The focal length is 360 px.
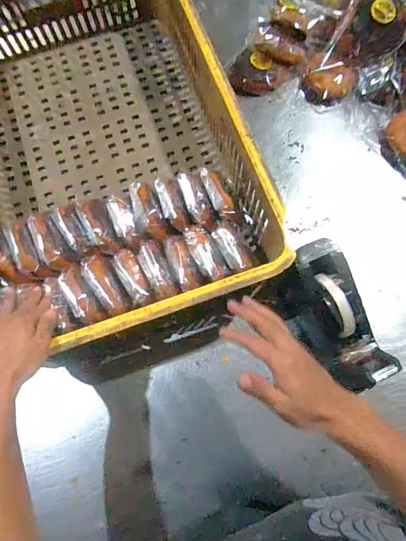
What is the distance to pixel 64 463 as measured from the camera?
0.509 metres

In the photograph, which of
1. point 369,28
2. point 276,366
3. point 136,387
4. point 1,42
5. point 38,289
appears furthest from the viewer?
point 1,42

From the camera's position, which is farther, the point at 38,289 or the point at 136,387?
the point at 136,387

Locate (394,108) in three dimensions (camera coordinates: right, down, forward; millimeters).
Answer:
(332, -280, 631)

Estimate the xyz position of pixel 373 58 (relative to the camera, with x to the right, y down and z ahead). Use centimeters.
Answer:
(29.4, -36.5, 62.7)

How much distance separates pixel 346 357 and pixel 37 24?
769 millimetres

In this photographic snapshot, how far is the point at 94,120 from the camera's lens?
665mm

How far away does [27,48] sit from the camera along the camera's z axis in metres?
0.692

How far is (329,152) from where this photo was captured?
63.6cm

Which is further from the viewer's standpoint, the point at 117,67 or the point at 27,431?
the point at 117,67

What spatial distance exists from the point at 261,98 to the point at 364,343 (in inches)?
18.24

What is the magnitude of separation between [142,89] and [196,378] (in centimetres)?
52.2

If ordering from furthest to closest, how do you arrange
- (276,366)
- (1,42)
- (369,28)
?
(1,42) → (369,28) → (276,366)

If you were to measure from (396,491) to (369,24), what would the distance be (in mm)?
672

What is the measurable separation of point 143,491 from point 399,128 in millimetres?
700

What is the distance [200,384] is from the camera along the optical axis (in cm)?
54.6

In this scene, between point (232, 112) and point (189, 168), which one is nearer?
point (232, 112)

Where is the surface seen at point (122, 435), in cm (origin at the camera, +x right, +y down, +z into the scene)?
(-11.7, 23.9, 52.7)

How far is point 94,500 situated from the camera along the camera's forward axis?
50.2 centimetres

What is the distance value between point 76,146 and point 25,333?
1.265 feet

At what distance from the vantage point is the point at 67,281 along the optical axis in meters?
0.478

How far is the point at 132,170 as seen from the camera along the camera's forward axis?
0.640 metres

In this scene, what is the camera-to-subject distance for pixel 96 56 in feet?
2.292
